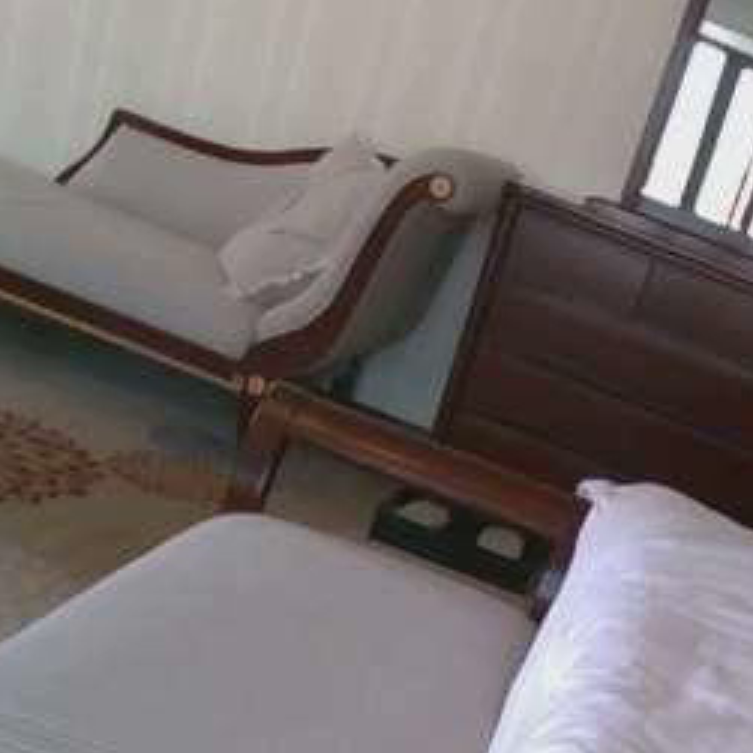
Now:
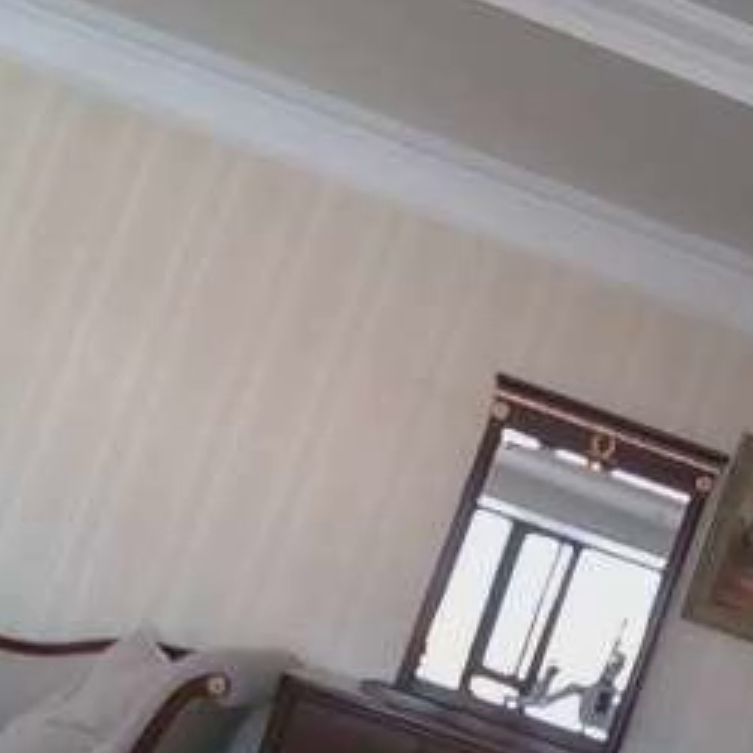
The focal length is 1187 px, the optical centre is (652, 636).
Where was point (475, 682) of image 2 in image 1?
[700, 205]
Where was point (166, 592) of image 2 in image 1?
[377, 95]
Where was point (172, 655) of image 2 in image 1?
[388, 163]
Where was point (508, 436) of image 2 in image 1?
out of view
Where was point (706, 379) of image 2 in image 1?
out of view
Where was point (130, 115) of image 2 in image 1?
out of view
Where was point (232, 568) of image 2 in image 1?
[445, 67]
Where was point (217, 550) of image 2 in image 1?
[428, 46]
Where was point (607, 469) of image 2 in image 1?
out of view
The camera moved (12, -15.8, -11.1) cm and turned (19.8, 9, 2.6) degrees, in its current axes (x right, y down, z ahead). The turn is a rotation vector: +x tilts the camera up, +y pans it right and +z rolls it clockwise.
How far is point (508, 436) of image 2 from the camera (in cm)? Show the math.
In image 1: out of view, so can't triangulate
Depth ≈ 358.5 cm
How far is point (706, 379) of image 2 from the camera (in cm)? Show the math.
In image 1: out of view, so can't triangulate
Depth ≈ 368.6 cm
